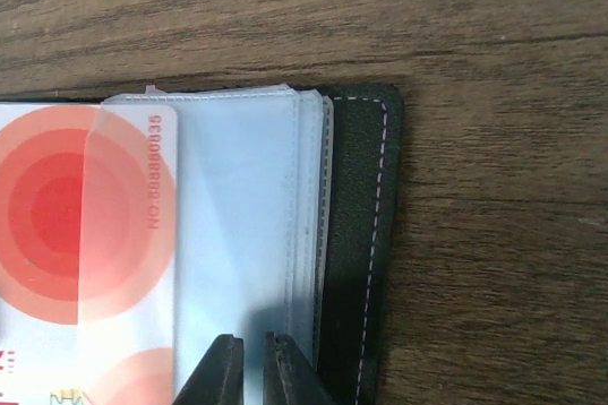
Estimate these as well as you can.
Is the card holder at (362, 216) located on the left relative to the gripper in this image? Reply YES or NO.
NO
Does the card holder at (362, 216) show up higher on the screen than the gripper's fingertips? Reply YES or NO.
YES
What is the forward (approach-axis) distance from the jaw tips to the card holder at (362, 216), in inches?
Around 0.3 inches
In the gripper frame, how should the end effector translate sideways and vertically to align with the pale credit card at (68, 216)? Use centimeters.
Left 4.5 centimeters, then up 2.4 centimeters
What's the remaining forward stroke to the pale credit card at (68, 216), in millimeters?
Around 22 millimeters
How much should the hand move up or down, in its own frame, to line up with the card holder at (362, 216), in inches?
Up 1.2 inches
